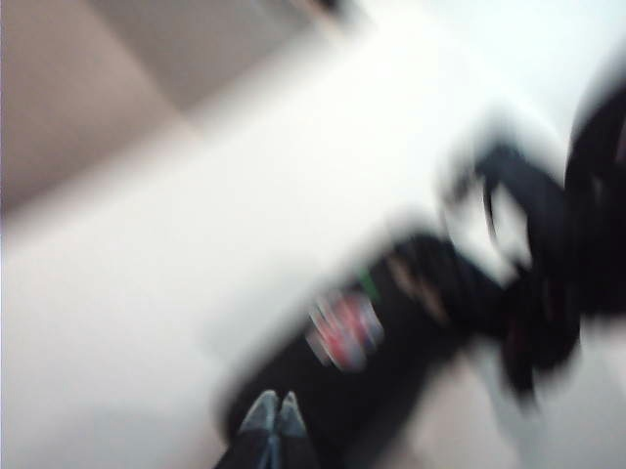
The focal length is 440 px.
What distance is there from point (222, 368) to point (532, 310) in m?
0.193

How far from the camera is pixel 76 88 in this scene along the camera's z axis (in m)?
1.001

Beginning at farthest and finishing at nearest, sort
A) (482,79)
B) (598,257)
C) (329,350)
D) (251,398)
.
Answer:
(482,79), (329,350), (251,398), (598,257)

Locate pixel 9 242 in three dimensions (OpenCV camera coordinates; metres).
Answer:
(-0.207, 0.005, 0.296)

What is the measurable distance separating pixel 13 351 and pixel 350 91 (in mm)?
332

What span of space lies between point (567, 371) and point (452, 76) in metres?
0.295

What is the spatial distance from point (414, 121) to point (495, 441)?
0.276m

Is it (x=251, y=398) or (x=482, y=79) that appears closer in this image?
(x=251, y=398)

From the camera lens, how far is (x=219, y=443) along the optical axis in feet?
0.906

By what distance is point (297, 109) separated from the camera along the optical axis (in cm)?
39.5

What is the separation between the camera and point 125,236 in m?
0.315

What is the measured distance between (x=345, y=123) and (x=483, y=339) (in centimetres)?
21.6

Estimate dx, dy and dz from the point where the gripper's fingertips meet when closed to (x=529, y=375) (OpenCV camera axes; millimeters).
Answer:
(114, 32, 129)

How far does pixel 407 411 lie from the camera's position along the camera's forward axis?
307 mm

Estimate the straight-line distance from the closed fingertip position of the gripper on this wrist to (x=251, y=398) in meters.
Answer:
0.178

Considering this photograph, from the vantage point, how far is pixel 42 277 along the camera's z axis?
293mm

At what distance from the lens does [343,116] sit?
1.324 feet

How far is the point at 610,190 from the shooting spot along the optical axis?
221mm

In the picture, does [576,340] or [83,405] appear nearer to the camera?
[576,340]

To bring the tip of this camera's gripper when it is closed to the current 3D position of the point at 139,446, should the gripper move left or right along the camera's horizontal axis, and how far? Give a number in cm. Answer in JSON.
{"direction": "left", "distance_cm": 9.9}

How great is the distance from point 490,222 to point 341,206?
133 millimetres

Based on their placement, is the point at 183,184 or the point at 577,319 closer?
the point at 577,319

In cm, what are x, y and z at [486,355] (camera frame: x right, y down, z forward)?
(12.6, 9.1, 34.0)

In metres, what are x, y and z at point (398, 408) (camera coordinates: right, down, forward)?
(0.052, 0.118, 0.302)

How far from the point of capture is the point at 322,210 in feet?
1.180

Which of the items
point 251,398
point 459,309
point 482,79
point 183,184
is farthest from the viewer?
point 482,79

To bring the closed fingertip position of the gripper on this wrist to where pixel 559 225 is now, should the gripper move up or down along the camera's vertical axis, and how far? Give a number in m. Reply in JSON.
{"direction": "up", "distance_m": 0.044}
